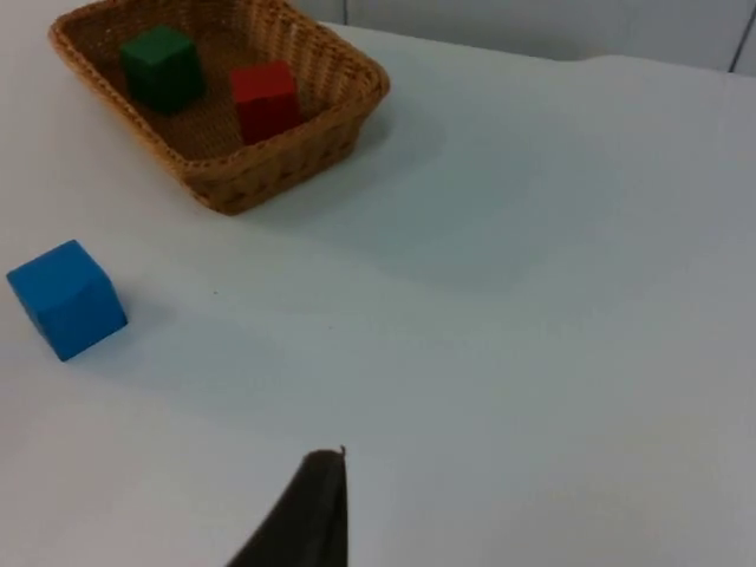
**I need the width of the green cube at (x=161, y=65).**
6.7 cm

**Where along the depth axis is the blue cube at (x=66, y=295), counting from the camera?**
45.9 cm

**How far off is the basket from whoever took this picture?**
52.1 cm

